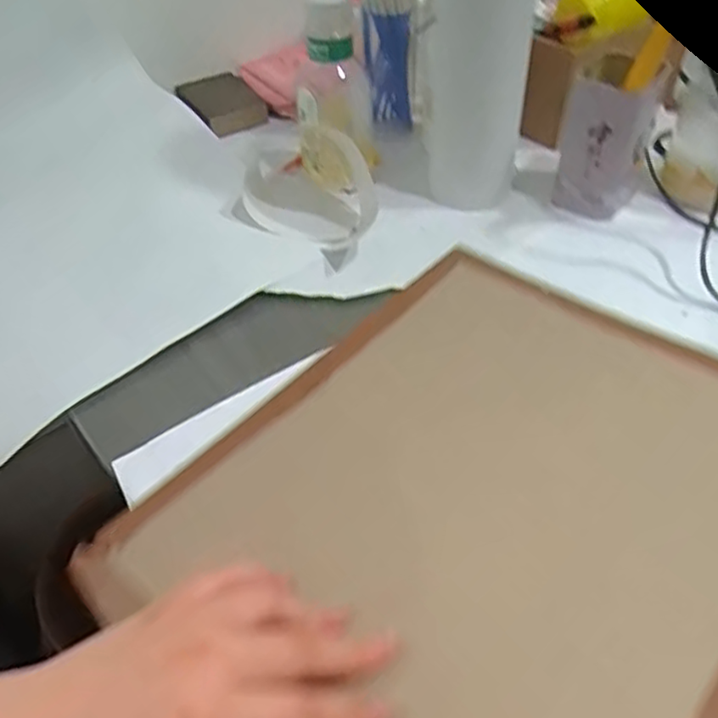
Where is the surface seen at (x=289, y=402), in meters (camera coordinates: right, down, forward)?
(-0.047, 0.029, 0.449)

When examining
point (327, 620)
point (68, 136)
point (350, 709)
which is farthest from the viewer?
point (68, 136)

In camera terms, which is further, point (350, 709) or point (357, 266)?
point (357, 266)

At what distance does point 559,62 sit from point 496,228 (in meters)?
0.176

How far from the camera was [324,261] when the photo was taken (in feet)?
1.811

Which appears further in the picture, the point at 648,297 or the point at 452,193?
the point at 452,193

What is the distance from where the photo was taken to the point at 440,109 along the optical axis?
1.858 ft

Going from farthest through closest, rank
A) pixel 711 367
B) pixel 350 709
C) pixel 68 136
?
pixel 68 136, pixel 711 367, pixel 350 709

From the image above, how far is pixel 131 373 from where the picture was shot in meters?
0.479

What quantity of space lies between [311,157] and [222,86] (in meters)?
0.229

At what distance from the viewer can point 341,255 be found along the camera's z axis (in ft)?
1.826

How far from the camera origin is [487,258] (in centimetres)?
55.4

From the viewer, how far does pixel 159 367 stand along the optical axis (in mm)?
491

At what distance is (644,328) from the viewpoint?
50.0 cm

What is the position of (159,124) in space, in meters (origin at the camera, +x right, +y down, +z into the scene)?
(-0.201, -0.237, 0.676)

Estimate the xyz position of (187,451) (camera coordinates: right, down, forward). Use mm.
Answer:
(-111, 59, 431)

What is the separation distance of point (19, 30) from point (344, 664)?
0.545m

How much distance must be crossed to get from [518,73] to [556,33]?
0.143 metres

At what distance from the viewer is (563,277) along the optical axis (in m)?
0.532

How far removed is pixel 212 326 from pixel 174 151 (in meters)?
0.277

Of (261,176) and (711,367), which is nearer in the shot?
(711,367)

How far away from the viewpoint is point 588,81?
53.3 cm

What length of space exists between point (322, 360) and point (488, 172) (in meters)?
0.248
